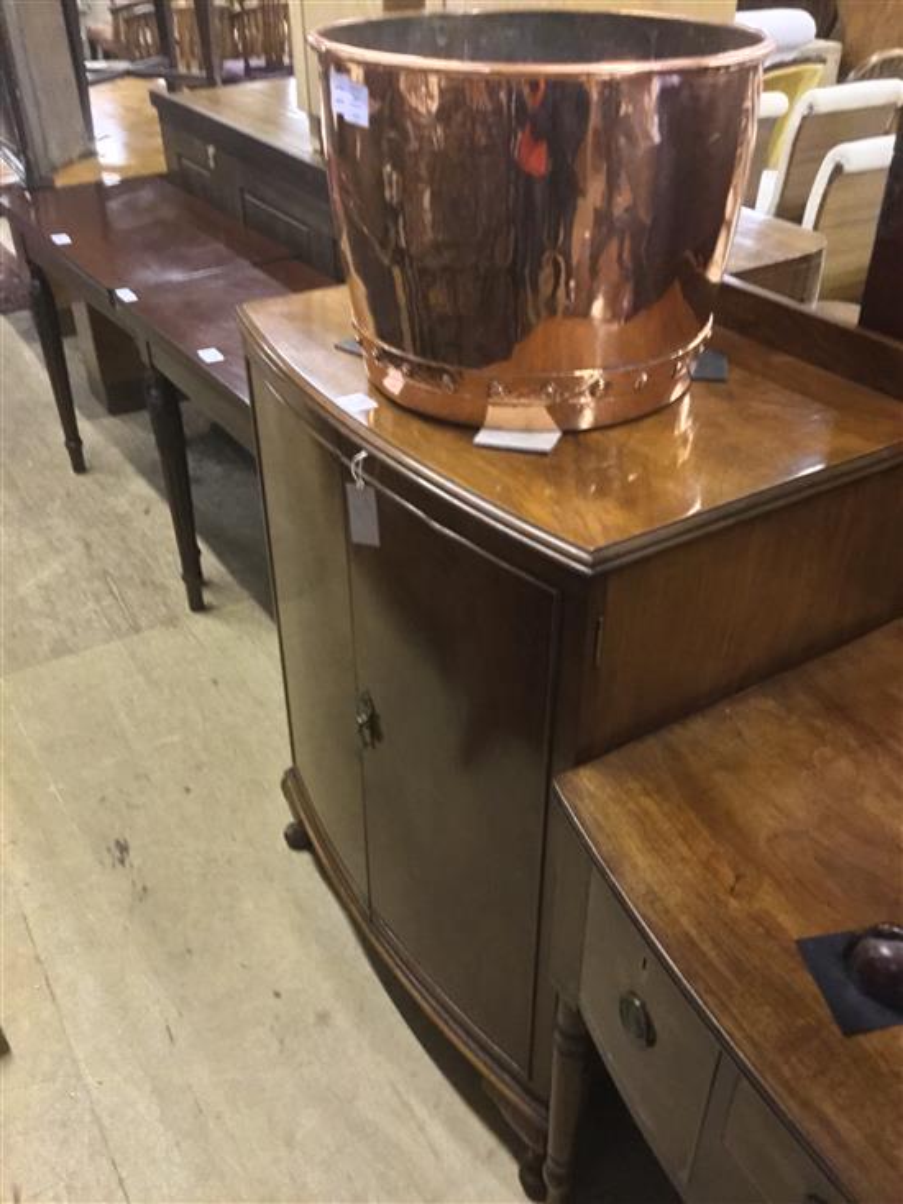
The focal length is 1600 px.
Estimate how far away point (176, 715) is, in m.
3.40
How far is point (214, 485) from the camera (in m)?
4.44
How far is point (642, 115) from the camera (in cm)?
162.4
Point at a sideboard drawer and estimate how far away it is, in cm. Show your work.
Location: (646, 1033)
Endpoints: (593, 876), (688, 1175)
Size in the image = sqrt((688 - 593)^2 + (1175 - 876)^2) = 314 px
True size ≈ 34.2 cm
Depth = focal length * true size / size in the image = 1600 * 34.2 / 314 = 174.3 cm
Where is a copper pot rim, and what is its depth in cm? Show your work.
Location: (544, 68)
Endpoints: (307, 41), (767, 55)
Size in the image = sqrt((767 - 307)^2 + (55 - 41)^2) = 460 px
True size ≈ 46.9 cm
Depth = focal length * true size / size in the image = 1600 * 46.9 / 460 = 163.1 cm
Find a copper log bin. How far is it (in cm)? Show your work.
Location: (536, 204)
Endpoints: (381, 388), (693, 23)
Size in the image = sqrt((693 - 381)^2 + (388 - 23)^2) = 480 px
True size ≈ 51.6 cm
Depth = focal length * true size / size in the image = 1600 * 51.6 / 480 = 172.0 cm
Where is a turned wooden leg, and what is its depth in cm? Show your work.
Location: (176, 478)
Endpoints: (156, 372), (199, 610)
Size in the image = sqrt((199 - 156)^2 + (610 - 372)^2) = 242 px
True size ≈ 53.2 cm
Depth = focal length * true size / size in the image = 1600 * 53.2 / 242 = 351.7 cm
